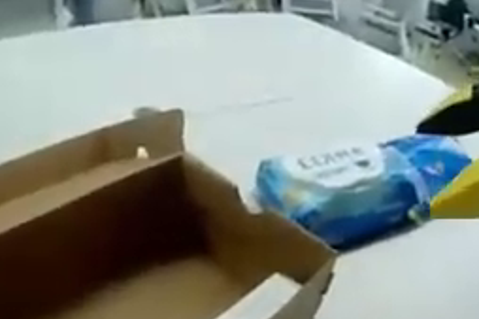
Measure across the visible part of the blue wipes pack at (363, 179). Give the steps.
Real size ≈ 9.5 cm
Edges: (358, 146), (372, 239)
Size in the image = √((372 − 358)² + (239 − 146)²) = 94 px
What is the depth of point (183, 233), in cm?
34.7
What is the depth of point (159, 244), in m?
0.339
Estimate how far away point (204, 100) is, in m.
0.625
